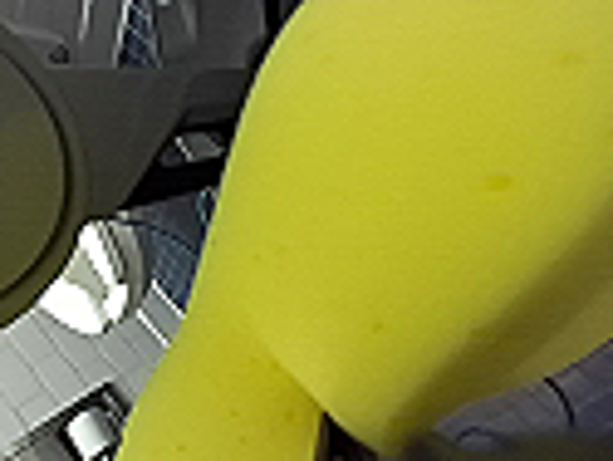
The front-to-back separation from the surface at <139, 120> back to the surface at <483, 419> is 61 cm.
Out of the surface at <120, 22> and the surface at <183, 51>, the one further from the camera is the surface at <120, 22>.
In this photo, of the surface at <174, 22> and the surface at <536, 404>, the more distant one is the surface at <536, 404>.
